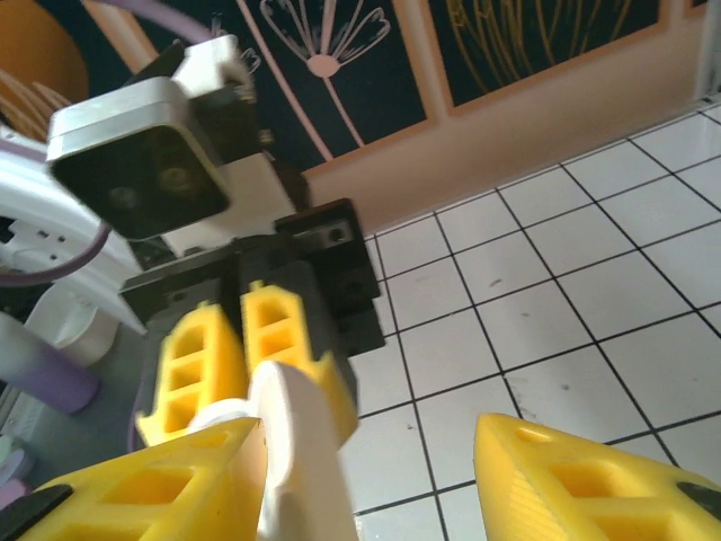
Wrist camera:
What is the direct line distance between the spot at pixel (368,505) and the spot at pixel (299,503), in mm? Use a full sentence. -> The distance of the spot at pixel (368,505) from the spot at pixel (299,503) is about 393 mm.
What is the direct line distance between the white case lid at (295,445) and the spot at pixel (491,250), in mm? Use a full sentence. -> The distance of the white case lid at (295,445) from the spot at pixel (491,250) is about 548 mm.
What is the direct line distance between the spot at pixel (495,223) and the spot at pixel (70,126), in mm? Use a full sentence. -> The distance of the spot at pixel (495,223) from the spot at pixel (70,126) is about 577 mm.
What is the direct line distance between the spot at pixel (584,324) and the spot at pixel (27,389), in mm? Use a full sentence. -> The distance of the spot at pixel (584,324) from the spot at pixel (27,389) is about 737 mm.
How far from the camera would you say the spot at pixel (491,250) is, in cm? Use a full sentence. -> Relative to the camera, the spot at pixel (491,250) sits at a depth of 59.9 cm.
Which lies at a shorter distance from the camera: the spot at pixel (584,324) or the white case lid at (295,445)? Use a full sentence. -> Comparing the spot at pixel (584,324) and the white case lid at (295,445), the smaller distance from the camera belongs to the white case lid at (295,445).
